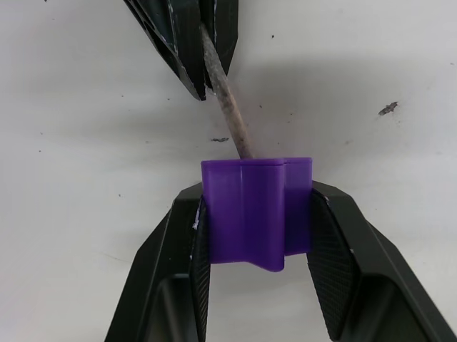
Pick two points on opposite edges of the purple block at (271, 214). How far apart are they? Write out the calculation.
Real size: about 2.9 cm
Opposite edges: (208, 217), (310, 213)
Size in the image = sqrt((310 - 208)^2 + (217 - 213)^2) = 102 px
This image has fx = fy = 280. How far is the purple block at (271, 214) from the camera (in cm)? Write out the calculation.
Depth = focal length * real size / size in the image = 280 * 2.9 / 102 = 8.0 cm
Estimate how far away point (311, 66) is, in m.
0.095
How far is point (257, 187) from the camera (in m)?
0.075
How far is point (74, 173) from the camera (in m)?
0.100
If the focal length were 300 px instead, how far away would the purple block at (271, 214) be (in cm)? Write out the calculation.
Depth = focal length * real size / size in the image = 300 * 2.9 / 102 = 8.5 cm
